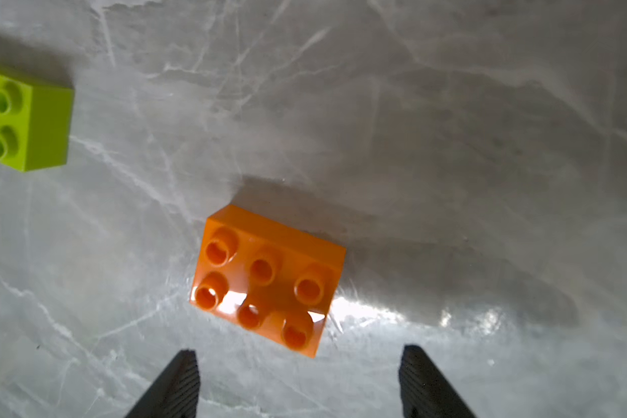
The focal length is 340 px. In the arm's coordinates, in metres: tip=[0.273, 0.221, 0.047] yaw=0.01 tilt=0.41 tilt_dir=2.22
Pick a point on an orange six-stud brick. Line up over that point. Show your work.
Orange six-stud brick: at (269, 278)
Going straight down, the gripper lands at: (303, 337)
Offset right in the image ≈ -0.011 m
Offset up in the image ≈ 0.018 m
Image right, in the arm's axes = (cos(yaw), sin(yaw)) = (cos(0.01), sin(0.01)) = (1.000, 0.010)
Image up, in the arm's axes = (-sin(yaw), cos(yaw)) = (-0.010, 1.000)
Move = offset right × image right + offset up × image up = -0.011 × (1.000, 0.010) + 0.018 × (-0.010, 1.000) = (-0.011, 0.018) m
Goal = tip + move = (0.273, 0.221) + (-0.011, 0.018) = (0.262, 0.239) m
Distance to move = √((-0.011)² + 0.018²) = 0.021 m
Lined up already (within 0.02 m)? 0.021 ≥ 0.02, so no
